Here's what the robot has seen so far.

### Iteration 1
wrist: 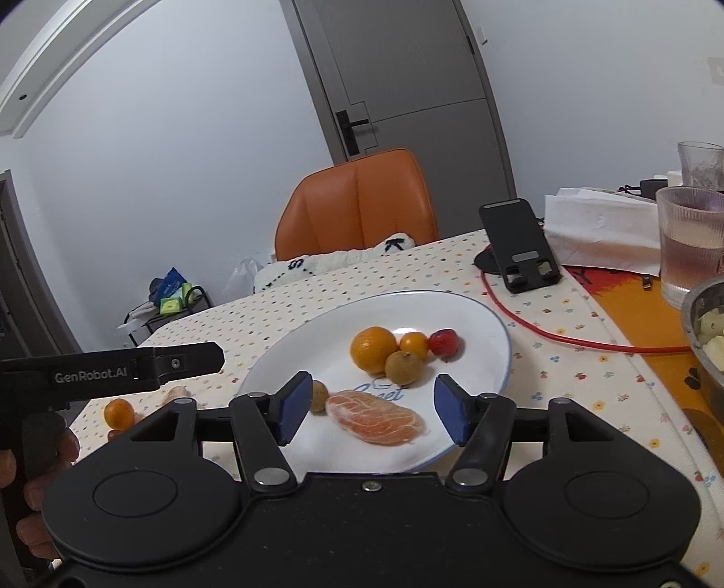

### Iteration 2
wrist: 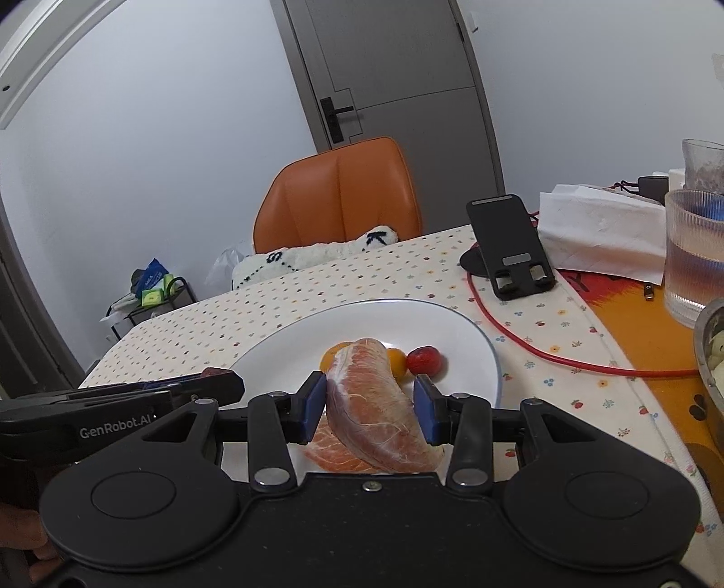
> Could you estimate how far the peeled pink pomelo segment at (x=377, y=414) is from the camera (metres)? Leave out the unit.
0.111
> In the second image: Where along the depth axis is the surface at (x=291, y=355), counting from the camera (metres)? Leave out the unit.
0.277
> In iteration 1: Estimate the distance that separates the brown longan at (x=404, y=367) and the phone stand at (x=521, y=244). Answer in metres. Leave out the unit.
0.204
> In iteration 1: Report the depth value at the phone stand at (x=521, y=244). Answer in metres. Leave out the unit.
0.341
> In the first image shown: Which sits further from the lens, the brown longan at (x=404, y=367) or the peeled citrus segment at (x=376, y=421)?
brown longan
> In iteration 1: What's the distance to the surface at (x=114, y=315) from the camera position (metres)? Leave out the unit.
1.994
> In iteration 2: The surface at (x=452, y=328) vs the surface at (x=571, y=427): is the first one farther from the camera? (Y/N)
Y
